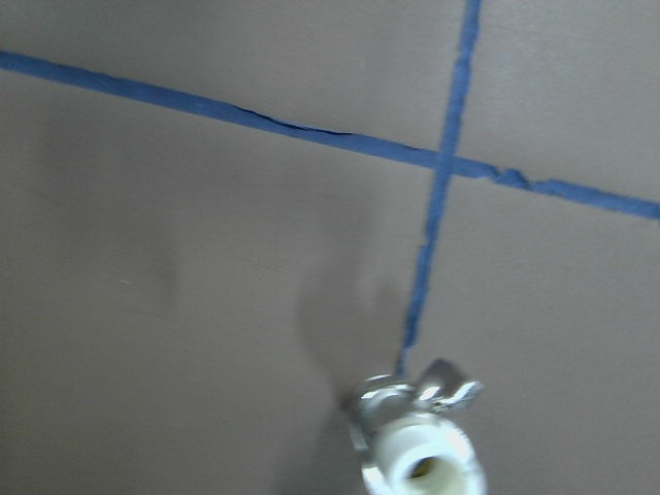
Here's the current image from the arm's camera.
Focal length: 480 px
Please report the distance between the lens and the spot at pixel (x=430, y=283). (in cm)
~26.5 cm
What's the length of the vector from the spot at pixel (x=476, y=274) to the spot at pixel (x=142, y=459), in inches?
~8.2 in
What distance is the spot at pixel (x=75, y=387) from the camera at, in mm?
~256 mm
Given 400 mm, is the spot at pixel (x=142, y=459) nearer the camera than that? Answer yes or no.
yes
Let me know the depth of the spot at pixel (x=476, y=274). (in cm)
~26.6 cm
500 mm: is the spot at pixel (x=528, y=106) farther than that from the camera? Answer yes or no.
no
